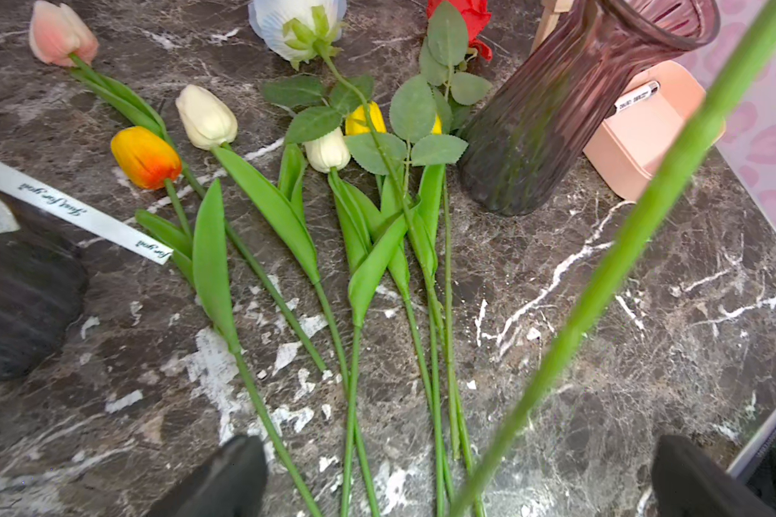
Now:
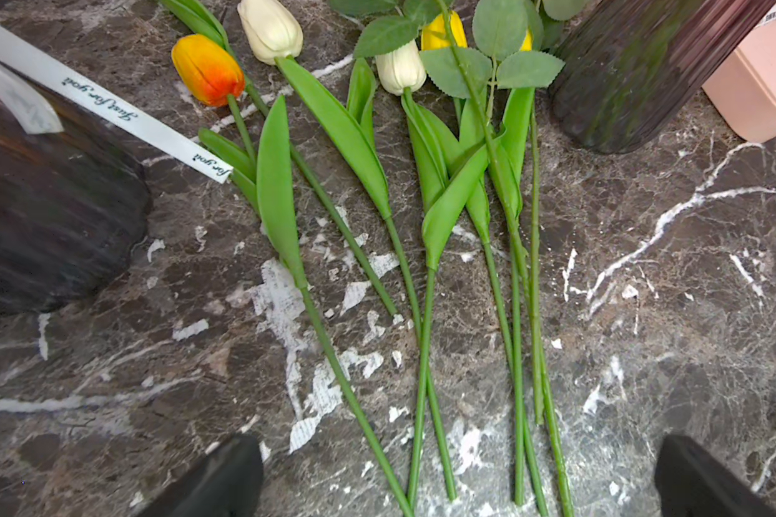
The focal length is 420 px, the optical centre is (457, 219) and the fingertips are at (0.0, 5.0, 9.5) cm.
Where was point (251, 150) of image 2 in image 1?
[187, 228]
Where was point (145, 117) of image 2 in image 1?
[87, 208]
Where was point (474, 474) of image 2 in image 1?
[399, 512]
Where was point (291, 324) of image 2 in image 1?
[224, 388]
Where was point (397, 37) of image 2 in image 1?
[323, 126]
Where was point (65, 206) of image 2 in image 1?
out of view
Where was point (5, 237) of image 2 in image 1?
out of view
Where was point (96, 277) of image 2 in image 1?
[29, 357]
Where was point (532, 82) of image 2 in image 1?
[442, 159]
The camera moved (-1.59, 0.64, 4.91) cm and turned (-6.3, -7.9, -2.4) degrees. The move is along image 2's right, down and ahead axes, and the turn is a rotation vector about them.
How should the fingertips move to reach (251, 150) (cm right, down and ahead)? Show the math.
In image 1: (187, 228)
Lens distortion: small, but non-square pixels can throw off triangulation
Depth by eye ≈ 26.7 cm
Right of the camera ≈ -13.1 cm
Down from the camera ≈ -4.1 cm
Offset = (right, down, depth) - fingertips = (-13.1, -4.1, 26.7) - (0.0, 5.0, 9.5) = (-13.1, -9.1, 17.2) cm
Between the fingers? no
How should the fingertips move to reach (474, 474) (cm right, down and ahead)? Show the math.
In image 1: (399, 512)
Lens distortion: small, but non-square pixels can throw off triangulation
Depth by eye ≈ 25.6 cm
Right of the camera ≈ 1.0 cm
Down from the camera ≈ 14.6 cm
Offset = (right, down, depth) - fingertips = (1.0, 14.6, 25.6) - (0.0, 5.0, 9.5) = (1.0, 9.6, 16.1) cm
Between the fingers? no
